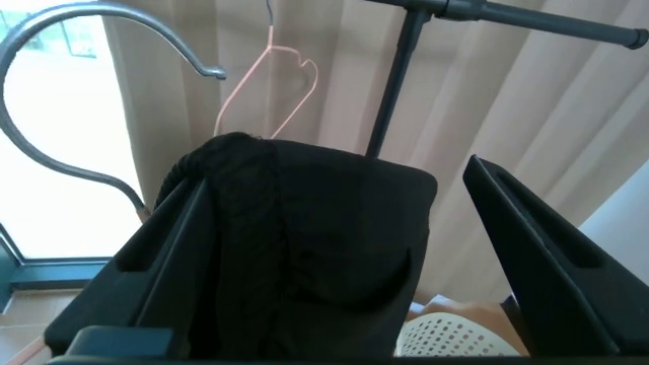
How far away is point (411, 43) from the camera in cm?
37.3

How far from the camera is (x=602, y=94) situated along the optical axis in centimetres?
75.1

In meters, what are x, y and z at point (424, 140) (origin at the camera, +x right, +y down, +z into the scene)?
(0.245, -0.103, 0.774)

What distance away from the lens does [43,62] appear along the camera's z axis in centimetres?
68.9

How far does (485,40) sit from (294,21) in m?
0.364

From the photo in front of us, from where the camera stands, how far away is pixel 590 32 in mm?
379

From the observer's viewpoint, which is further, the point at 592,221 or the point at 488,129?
the point at 592,221

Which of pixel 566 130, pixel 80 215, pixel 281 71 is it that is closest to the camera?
pixel 281 71

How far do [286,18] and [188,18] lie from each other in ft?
0.529

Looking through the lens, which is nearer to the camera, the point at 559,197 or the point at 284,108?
the point at 284,108

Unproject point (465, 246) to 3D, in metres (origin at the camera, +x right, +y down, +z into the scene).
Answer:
(0.502, 0.222, 1.121)

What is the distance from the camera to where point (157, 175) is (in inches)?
29.51

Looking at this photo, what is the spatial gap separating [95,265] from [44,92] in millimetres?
733

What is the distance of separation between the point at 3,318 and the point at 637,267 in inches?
81.47

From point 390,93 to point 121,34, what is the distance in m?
0.448

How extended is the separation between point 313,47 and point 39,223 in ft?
3.595

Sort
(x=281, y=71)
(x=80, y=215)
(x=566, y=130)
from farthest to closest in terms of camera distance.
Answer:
(x=80, y=215) → (x=566, y=130) → (x=281, y=71)

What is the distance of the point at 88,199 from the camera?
1.025 metres

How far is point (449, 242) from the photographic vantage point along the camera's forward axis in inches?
42.87

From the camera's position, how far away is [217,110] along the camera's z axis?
2.141 feet

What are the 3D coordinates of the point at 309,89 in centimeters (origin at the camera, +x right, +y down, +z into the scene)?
(-2.5, -19.0, 65.7)

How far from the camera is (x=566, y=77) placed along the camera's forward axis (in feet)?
2.283

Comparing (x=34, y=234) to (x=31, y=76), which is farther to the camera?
(x=34, y=234)
